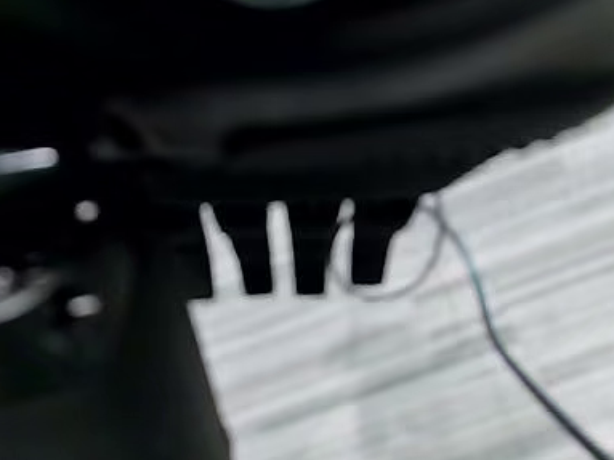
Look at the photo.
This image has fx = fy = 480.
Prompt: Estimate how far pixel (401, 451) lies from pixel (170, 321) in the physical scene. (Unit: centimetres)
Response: ~57.3 centimetres.

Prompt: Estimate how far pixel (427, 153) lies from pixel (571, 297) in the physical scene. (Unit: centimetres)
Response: ~63.5 centimetres.

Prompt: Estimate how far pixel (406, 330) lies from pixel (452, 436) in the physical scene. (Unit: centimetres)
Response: ~14.1 centimetres.

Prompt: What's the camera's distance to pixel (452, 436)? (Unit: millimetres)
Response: ~558 millimetres.

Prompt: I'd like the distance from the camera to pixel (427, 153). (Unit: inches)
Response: ~2.5 inches.

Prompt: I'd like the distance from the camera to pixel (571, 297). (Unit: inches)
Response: ~23.8 inches.

